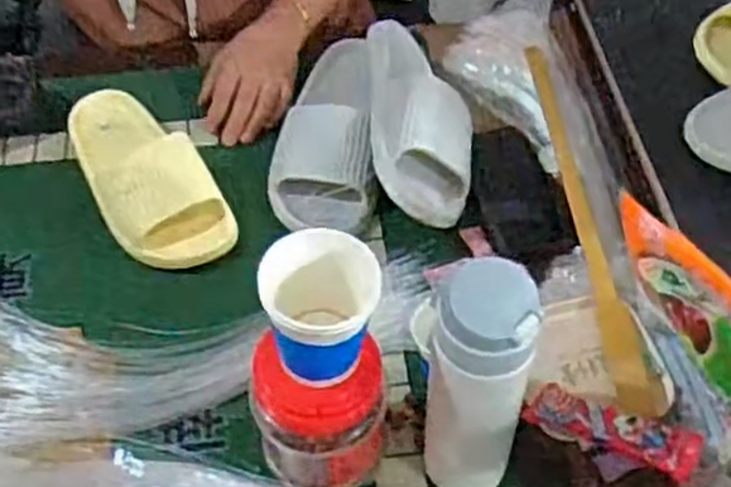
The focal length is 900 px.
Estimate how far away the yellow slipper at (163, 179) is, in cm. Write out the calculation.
Opposite edges: (97, 90), (196, 266)
True span across the line of sight: about 19.7 cm
Span in the image = sqrt((196 - 97)^2 + (266 - 90)^2) = 202 px
Depth = focal length * true span / span in the image = 900 * 19.7 / 202 = 87.8 cm
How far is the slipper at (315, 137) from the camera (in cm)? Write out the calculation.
Opposite edges: (350, 38), (350, 234)
True span across the line of sight: about 19.2 cm
Span in the image = 234 - 38 = 196 px
Depth = focal length * true span / span in the image = 900 * 19.2 / 196 = 88.2 cm
